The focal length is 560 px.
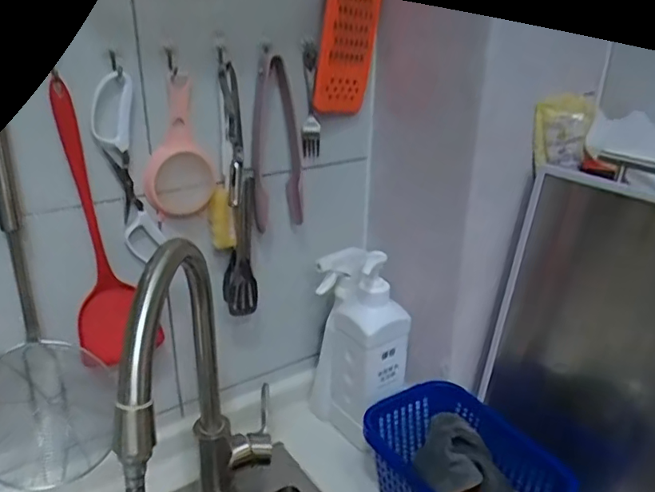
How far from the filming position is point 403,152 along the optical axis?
2.438 feet

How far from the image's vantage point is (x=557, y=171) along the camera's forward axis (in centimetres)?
62.3

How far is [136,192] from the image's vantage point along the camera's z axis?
602 millimetres

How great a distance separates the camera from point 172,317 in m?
0.70

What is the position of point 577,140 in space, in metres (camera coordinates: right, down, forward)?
(0.284, -0.119, 0.630)

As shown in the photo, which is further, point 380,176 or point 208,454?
point 380,176

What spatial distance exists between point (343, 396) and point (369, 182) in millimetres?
309

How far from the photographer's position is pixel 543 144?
0.61 metres

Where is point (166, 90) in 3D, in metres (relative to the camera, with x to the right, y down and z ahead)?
(-0.169, -0.163, 0.583)

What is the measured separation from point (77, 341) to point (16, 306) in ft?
0.25

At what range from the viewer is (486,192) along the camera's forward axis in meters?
0.71

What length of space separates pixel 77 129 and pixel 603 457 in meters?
0.87

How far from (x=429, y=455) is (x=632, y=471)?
49.7 centimetres

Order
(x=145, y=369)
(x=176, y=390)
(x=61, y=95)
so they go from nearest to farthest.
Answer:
1. (x=145, y=369)
2. (x=61, y=95)
3. (x=176, y=390)

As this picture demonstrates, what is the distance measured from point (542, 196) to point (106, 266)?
1.642 feet

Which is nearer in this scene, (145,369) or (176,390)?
(145,369)

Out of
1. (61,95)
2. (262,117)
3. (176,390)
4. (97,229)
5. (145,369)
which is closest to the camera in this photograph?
(145,369)

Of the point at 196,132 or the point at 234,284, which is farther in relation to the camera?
the point at 234,284

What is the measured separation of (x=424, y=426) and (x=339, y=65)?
0.48 m

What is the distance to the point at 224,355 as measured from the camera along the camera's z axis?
76.8 centimetres

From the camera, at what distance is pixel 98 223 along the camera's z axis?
0.59m

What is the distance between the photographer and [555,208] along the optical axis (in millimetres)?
667

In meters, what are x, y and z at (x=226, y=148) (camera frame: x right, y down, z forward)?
(-0.115, -0.111, 0.633)
